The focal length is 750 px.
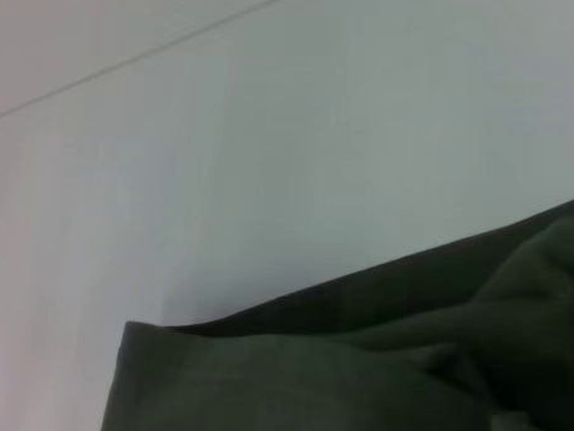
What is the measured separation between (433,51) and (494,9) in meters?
0.032

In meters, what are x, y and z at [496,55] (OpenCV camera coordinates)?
(0.087, -0.066, 0.308)

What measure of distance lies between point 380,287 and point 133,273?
0.629 ft

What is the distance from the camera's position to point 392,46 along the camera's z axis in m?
0.353

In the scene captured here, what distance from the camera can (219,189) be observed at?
41.7 centimetres

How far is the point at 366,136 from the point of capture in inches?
13.69

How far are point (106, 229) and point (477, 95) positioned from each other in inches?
10.80

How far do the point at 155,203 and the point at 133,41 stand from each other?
147mm

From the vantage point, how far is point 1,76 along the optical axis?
2.349 feet

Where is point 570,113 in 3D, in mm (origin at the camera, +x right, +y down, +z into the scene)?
(105, -38, 275)

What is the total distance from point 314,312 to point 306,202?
0.056 metres

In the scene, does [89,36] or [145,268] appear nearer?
[145,268]

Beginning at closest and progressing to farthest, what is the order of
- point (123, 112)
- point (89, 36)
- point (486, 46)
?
point (486, 46), point (123, 112), point (89, 36)

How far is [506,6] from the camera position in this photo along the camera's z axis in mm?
312

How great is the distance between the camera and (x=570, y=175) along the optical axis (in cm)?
26.8

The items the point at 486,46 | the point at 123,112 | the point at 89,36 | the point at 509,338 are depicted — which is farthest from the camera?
the point at 89,36

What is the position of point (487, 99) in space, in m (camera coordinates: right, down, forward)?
(0.082, -0.048, 0.305)

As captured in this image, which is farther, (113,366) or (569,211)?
(113,366)

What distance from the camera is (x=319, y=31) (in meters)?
0.397

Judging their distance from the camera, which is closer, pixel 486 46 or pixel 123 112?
pixel 486 46

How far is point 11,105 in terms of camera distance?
2.219 feet

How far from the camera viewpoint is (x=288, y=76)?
1.326 feet

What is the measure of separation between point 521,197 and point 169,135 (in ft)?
0.838
